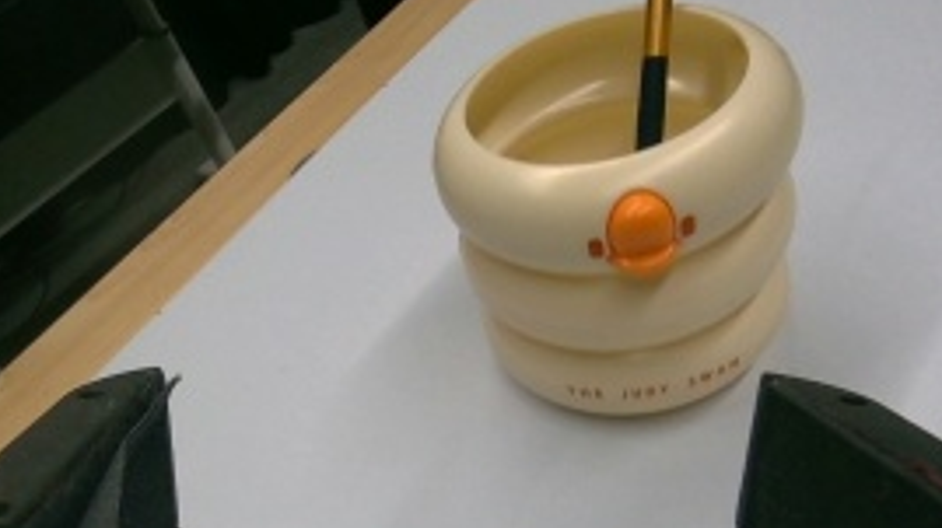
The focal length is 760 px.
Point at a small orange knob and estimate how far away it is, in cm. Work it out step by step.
Location: (642, 243)
Edges: (642, 190), (642, 277)
Size in the image = 277 - 190 = 87 px
Real size ≈ 2.2 cm
Depth = focal length × real size / size in the image = 760 × 2.2 / 87 = 19.2 cm
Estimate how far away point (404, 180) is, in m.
0.39
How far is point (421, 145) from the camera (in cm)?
40.9
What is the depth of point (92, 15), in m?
1.63
